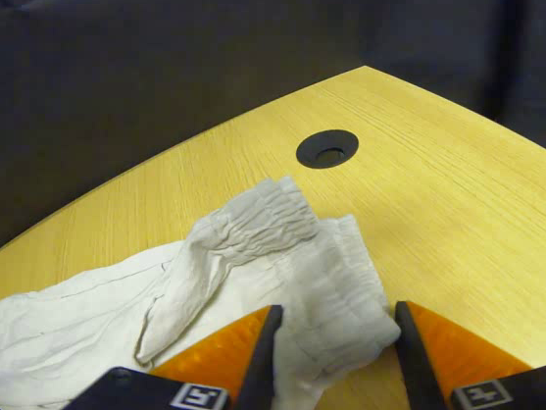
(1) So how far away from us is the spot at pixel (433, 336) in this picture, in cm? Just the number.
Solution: 9.3
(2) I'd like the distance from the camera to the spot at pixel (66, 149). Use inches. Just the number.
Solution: 10.6
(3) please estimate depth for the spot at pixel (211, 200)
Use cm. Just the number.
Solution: 25.5
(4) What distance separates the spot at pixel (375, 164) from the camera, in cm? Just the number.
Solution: 22.3
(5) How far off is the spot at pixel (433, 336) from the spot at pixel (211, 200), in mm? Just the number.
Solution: 202
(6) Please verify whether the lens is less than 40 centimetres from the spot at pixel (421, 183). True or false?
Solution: true
